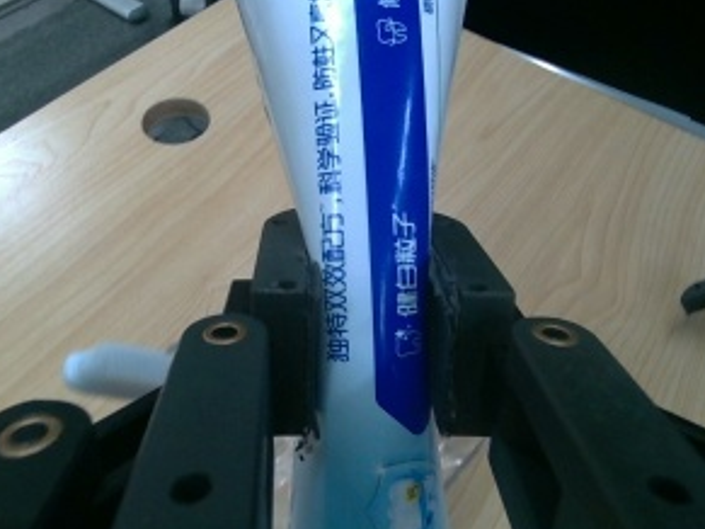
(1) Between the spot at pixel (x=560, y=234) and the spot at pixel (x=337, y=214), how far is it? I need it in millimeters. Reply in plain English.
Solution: The Euclidean distance from the spot at pixel (x=337, y=214) to the spot at pixel (x=560, y=234) measures 301 millimeters.
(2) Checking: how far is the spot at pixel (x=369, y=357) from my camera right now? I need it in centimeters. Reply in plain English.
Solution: From the viewpoint of this photo, the spot at pixel (x=369, y=357) is 9.1 centimeters away.
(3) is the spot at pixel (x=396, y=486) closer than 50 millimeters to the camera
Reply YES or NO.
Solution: NO
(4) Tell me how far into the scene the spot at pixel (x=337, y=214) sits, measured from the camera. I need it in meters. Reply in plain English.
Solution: The distance from the camera to the spot at pixel (x=337, y=214) is 0.090 meters.
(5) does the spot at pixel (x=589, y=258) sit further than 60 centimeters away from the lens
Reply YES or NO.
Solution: NO
